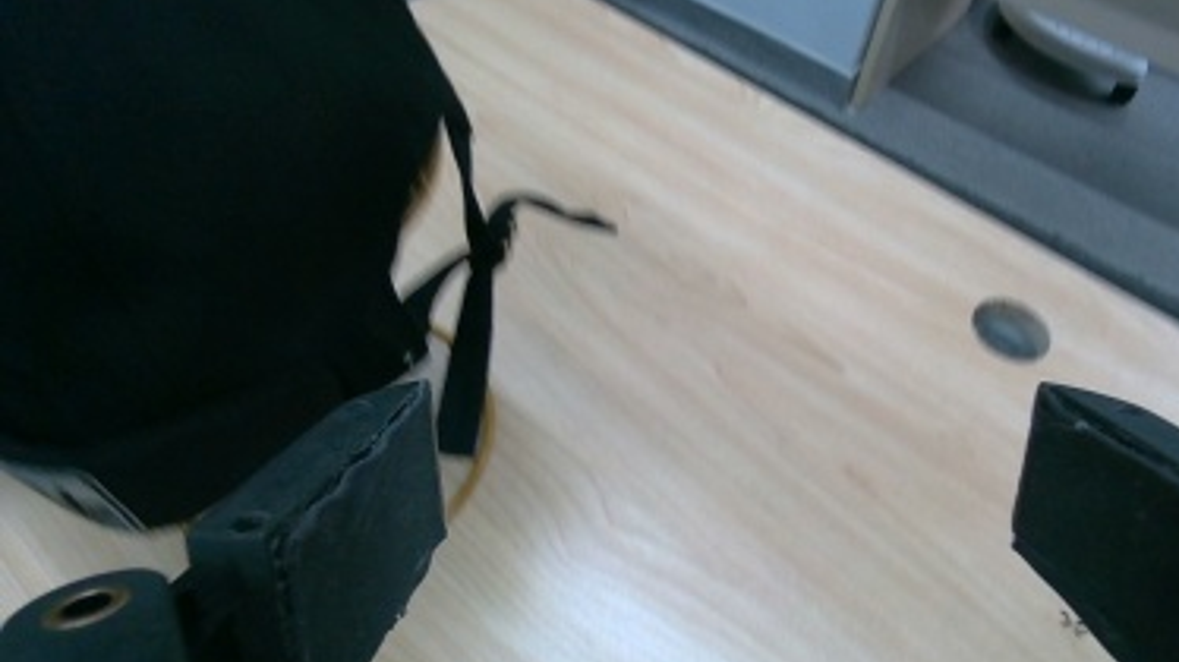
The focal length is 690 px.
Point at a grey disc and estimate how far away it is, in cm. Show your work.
Pixel: (1010, 329)
Opposite edges: (976, 312), (1047, 347)
Size in the image = sqrt((1047 - 976)^2 + (347 - 312)^2) = 79 px
True size ≈ 4.7 cm
Depth = focal length * true size / size in the image = 690 * 4.7 / 79 = 41.1 cm
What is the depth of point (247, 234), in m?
0.17
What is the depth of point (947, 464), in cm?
37.2
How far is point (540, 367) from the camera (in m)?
0.39
